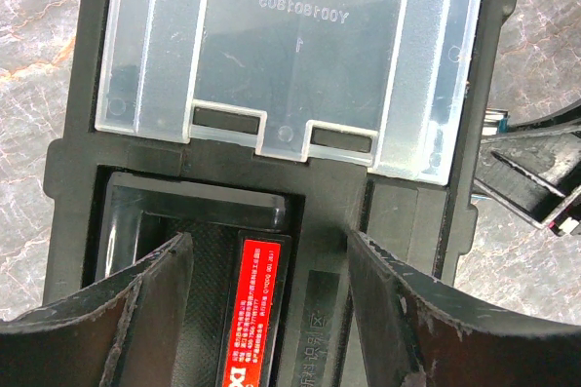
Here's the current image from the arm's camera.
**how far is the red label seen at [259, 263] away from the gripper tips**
about 0.8 cm

